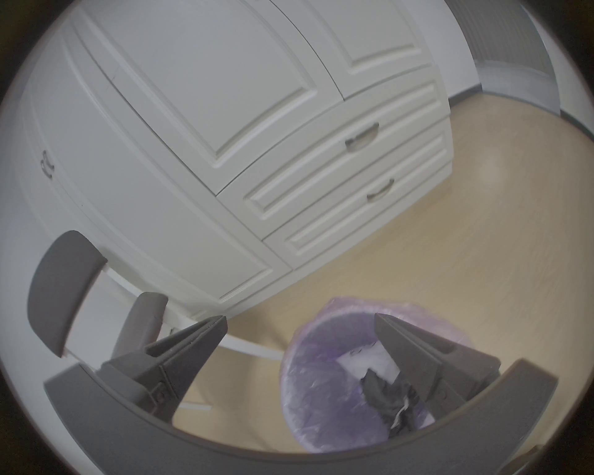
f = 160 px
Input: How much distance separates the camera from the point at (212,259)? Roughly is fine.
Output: about 49 centimeters
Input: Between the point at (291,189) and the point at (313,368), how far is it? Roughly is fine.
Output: about 40 centimeters
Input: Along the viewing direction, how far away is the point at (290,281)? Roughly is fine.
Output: about 63 centimeters
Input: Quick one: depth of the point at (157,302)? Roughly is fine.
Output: about 19 centimeters
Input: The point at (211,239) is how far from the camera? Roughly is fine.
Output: about 44 centimeters
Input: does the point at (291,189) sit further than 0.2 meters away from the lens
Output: yes
